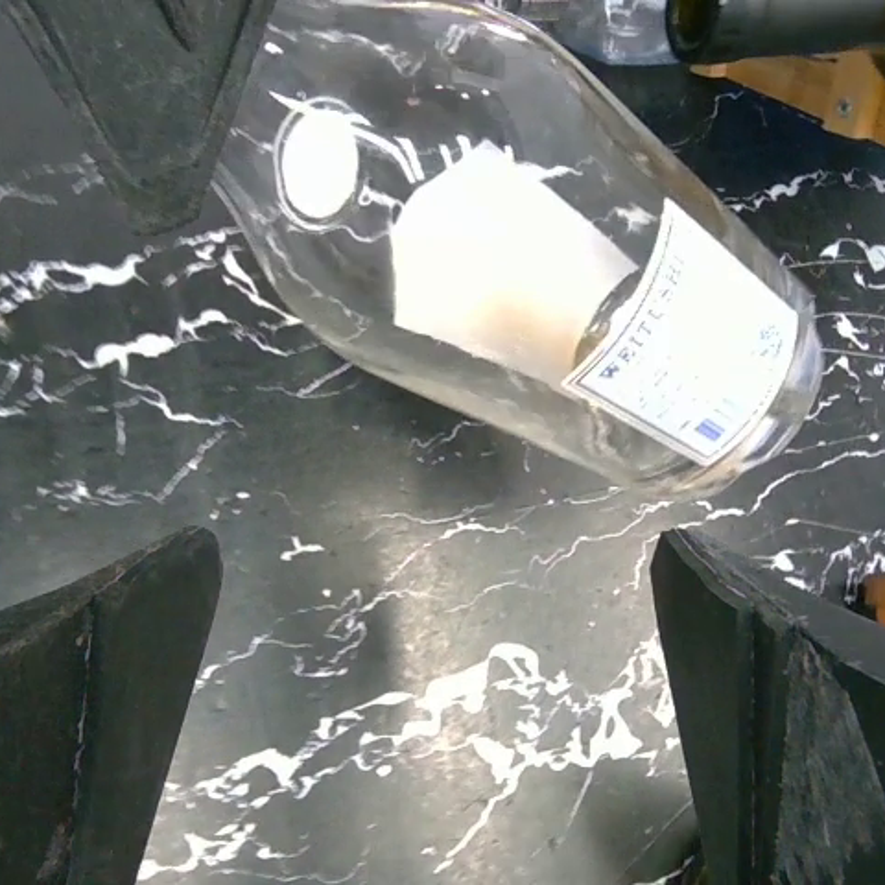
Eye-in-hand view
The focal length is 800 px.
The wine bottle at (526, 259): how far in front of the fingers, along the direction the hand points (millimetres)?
65
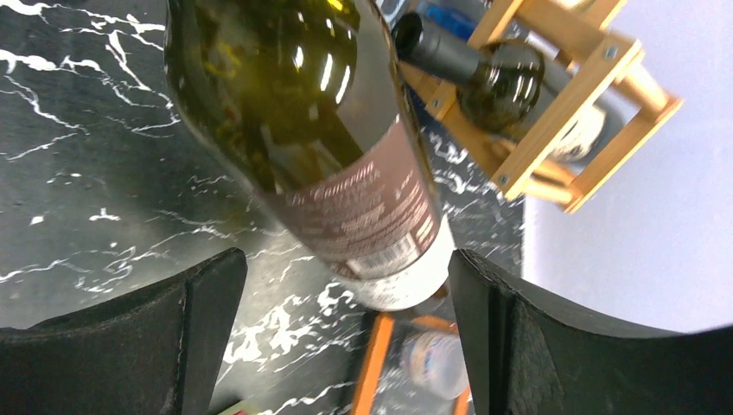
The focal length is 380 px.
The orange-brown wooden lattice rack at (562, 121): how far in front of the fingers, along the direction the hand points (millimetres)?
126
